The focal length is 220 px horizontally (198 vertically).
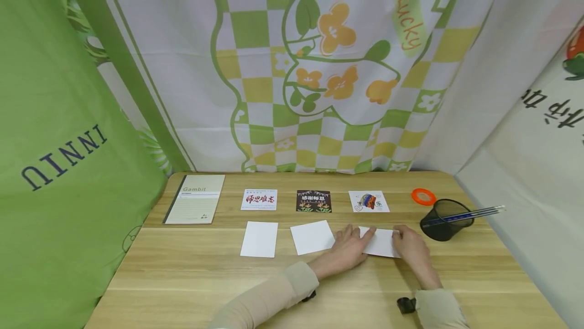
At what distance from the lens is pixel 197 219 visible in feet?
2.149

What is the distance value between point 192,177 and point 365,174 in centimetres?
61.9

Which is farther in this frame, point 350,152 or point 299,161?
point 299,161

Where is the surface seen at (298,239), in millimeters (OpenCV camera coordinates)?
(27, 229, 604)

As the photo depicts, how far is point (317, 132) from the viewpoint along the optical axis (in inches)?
26.62

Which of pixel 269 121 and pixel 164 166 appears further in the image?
pixel 164 166

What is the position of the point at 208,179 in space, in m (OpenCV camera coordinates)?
(-0.283, 0.060, 0.775)

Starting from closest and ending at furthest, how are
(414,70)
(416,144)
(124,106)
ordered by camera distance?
(414,70) → (124,106) → (416,144)

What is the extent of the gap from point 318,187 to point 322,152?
138mm

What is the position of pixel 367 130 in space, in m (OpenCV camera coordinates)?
(0.221, -0.103, 0.614)

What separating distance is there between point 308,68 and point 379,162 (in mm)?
467

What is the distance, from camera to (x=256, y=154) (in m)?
0.706

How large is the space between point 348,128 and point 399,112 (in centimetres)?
14.7

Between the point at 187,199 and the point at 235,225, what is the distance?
19.6 cm

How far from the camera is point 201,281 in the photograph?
1.739ft

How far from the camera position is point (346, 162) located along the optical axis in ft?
2.369

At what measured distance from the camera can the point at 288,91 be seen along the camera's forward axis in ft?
1.765

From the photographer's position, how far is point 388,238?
0.577m

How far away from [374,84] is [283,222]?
1.541ft

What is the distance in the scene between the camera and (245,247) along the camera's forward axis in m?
0.588

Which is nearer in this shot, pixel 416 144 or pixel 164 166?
pixel 416 144

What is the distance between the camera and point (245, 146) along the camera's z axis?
0.680 metres

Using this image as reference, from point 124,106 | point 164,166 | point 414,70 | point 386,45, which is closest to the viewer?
point 386,45
